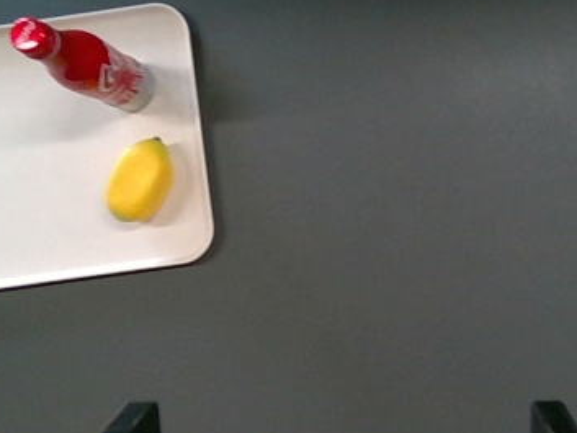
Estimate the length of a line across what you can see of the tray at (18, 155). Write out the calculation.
Physical size: about 26.8 cm
Edge pixels: (2, 27), (35, 283)
Size in pixels = sqrt((35 - 2)^2 + (283 - 27)^2) = 258 px
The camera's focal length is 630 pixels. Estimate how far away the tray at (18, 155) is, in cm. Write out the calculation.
Distance = focal length * physical size / size in pixels = 630 * 26.8 / 258 = 65.4 cm
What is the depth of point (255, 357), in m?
0.634
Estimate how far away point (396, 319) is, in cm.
63.6
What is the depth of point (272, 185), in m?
0.642
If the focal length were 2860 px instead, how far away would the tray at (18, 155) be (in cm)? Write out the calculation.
Distance = focal length * physical size / size in pixels = 2860 * 26.8 / 258 = 297.1 cm
